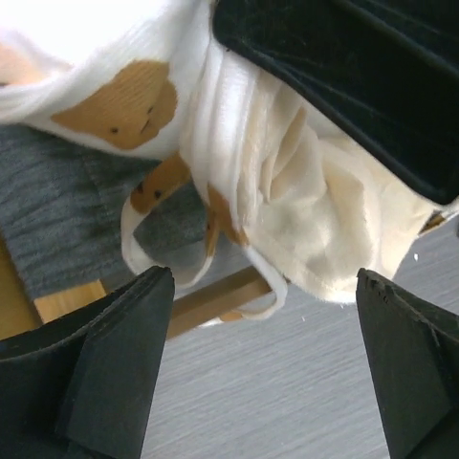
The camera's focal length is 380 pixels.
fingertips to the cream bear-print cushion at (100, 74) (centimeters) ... 9.0
